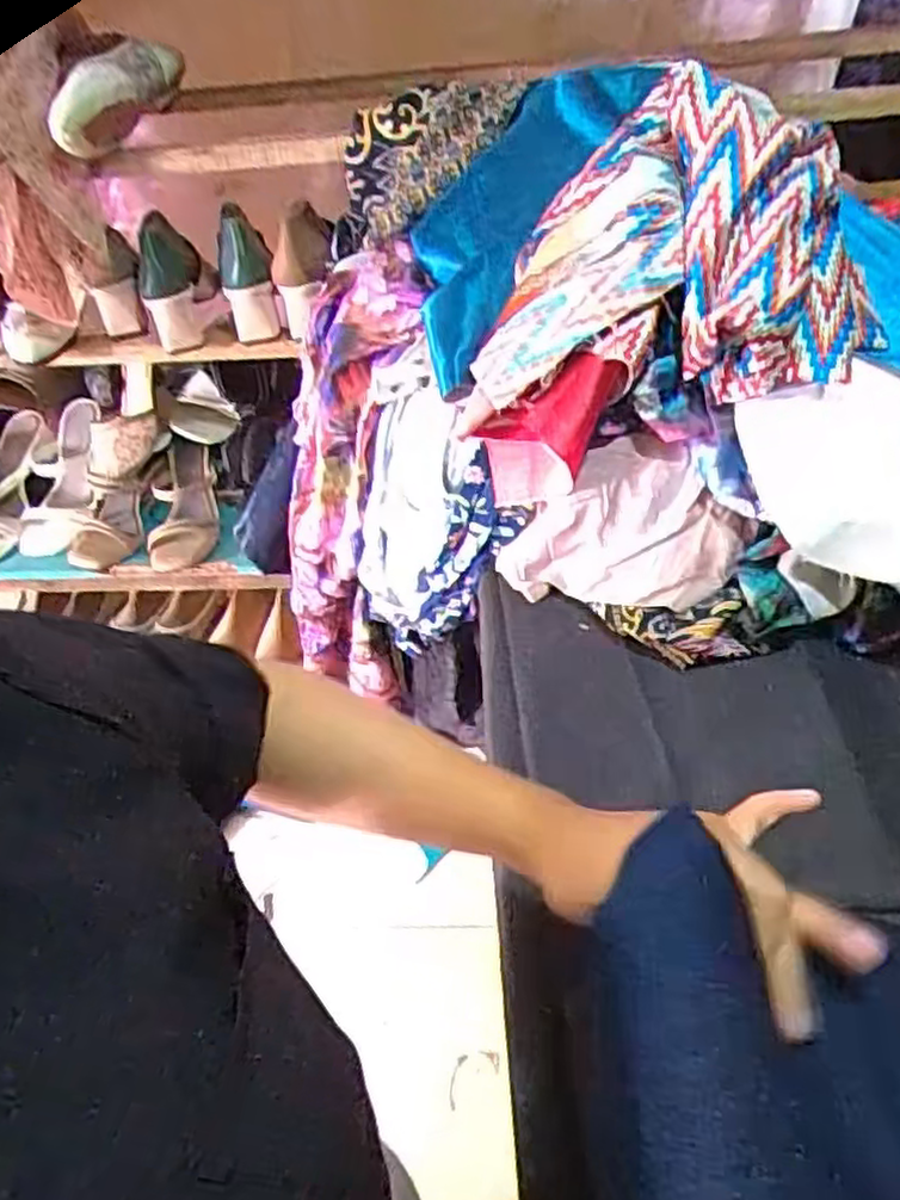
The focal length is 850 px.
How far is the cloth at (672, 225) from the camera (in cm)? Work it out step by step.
Edges: (484, 344), (878, 344)
Real size across the line of sight ≈ 27.4 cm
Size in the image = 878 - 484 = 394 px
Distance from the camera = focal length · real size / size in the image = 850 · 27.4 / 394 = 59.1 cm
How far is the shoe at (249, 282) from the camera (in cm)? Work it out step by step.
Edges: (235, 204), (257, 344)
Real size across the line of sight ≈ 16.2 cm
Size in the image = √((257 - 235)² + (344 - 204)²) = 142 px
Distance from the camera = focal length · real size / size in the image = 850 · 16.2 / 142 = 97.0 cm
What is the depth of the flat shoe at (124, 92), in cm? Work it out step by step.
Edges: (58, 147), (173, 48)
Real size across the line of sight ≈ 15.7 cm
Size in the image = √((173 - 58)² + (147 - 48)²) = 152 px
Distance from the camera = focal length · real size / size in the image = 850 · 15.7 / 152 = 87.8 cm
